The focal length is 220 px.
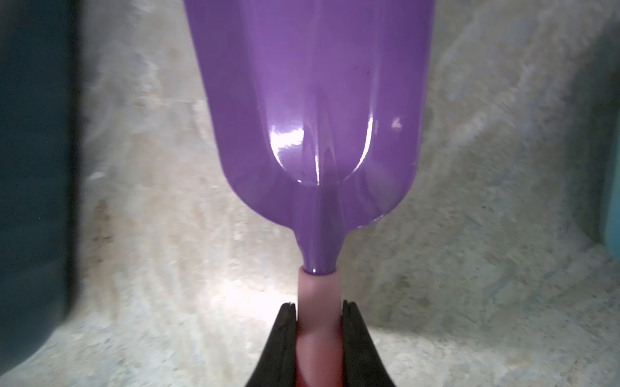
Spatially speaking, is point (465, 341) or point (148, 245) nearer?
point (465, 341)

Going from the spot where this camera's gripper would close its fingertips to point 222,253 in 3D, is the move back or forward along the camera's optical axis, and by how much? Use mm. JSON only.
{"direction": "forward", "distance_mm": 25}

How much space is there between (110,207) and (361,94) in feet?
0.516

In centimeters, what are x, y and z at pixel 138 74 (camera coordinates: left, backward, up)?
(10.0, -12.3, 6.2)

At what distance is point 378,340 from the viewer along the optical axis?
0.110m

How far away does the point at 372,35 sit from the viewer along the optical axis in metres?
0.102

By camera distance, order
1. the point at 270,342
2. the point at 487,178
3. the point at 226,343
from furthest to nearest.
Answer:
the point at 226,343, the point at 487,178, the point at 270,342

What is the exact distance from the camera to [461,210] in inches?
3.97

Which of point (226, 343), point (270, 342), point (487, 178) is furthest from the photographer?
point (226, 343)

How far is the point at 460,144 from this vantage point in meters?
0.099

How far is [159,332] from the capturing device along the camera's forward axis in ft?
0.428

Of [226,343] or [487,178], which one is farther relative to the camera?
[226,343]

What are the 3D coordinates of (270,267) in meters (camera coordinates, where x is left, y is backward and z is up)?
(0.023, -0.116, -0.038)

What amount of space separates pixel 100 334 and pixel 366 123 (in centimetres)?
20.1

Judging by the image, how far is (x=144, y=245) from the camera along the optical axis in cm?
12.8

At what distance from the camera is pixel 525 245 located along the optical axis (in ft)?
0.320

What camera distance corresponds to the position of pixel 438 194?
0.102 m

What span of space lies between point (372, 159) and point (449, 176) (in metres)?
0.036

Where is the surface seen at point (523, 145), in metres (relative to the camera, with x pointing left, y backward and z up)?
(-0.092, -0.096, 0.019)

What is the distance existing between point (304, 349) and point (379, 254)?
54 millimetres

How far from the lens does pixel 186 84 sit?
0.388 feet

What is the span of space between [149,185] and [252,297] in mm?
85

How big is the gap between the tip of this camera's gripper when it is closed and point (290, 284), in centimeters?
2.4

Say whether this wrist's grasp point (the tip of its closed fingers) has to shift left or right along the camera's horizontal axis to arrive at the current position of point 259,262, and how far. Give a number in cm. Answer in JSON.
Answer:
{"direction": "left", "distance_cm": 3.0}

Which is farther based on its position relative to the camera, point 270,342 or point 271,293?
point 271,293

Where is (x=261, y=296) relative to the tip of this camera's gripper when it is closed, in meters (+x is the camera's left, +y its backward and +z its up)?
(0.029, -0.023, -0.002)

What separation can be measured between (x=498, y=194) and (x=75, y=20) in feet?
0.793
